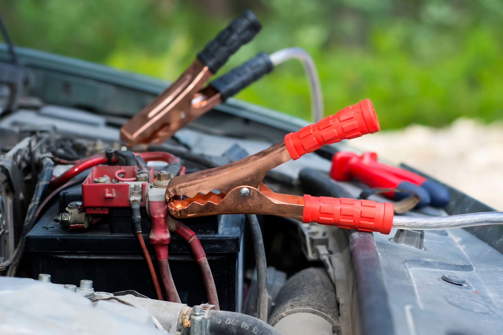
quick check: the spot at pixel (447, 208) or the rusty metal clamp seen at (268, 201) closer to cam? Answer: It's the rusty metal clamp seen at (268, 201).
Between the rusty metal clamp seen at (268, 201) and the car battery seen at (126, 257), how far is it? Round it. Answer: 12 centimeters
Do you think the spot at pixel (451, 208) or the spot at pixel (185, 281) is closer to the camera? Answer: The spot at pixel (185, 281), I think.
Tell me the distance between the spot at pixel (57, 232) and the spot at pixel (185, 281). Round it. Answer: Close to 11 centimeters.
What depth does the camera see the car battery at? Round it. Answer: The car battery sits about 56 centimeters away.
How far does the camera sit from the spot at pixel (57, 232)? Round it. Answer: About 55 centimeters from the camera.
